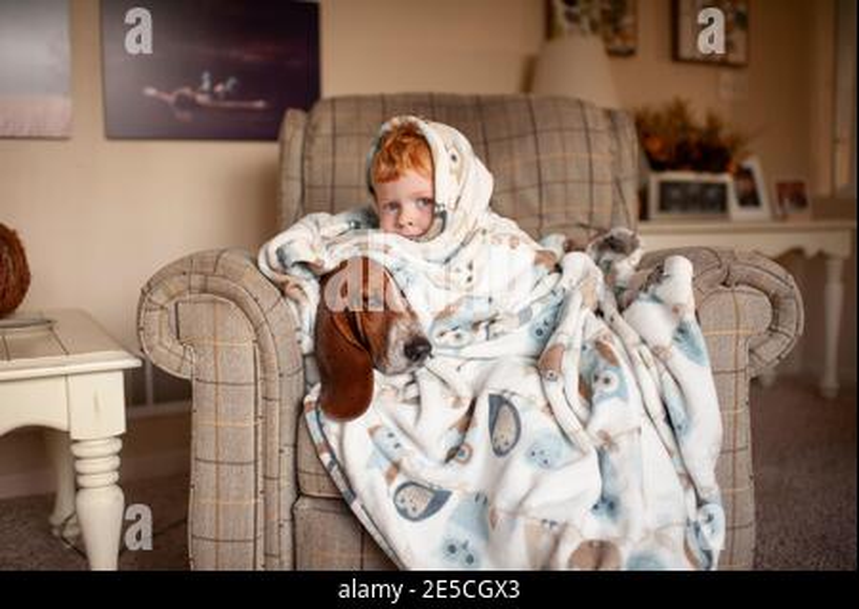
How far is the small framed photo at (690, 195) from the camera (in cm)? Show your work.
Edges: (647, 194), (733, 194)
Actual span ≈ 19.7 cm
Apparent span = 733 - 647 = 86 px
Focal length ≈ 810 px
Depth = focal length * actual span / apparent span = 810 * 19.7 / 86 = 185.5 cm
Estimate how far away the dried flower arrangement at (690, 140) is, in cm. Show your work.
Edges: (637, 135), (745, 138)
Actual span ≈ 24.7 cm
Apparent span = sqrt((745 - 637)^2 + (138 - 135)^2) = 108 px
Depth = focal length * actual span / apparent span = 810 * 24.7 / 108 = 185.2 cm
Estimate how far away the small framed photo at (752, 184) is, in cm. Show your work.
Edges: (750, 156), (752, 219)
Actual span ≈ 15.0 cm
Apparent span = sqrt((752 - 750)^2 + (219 - 156)^2) = 63 px
Depth = focal length * actual span / apparent span = 810 * 15.0 / 63 = 192.9 cm
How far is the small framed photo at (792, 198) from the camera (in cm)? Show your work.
Edges: (792, 178), (792, 217)
Actual span ≈ 8.6 cm
Apparent span = 217 - 178 = 39 px
Depth = focal length * actual span / apparent span = 810 * 8.6 / 39 = 178.6 cm
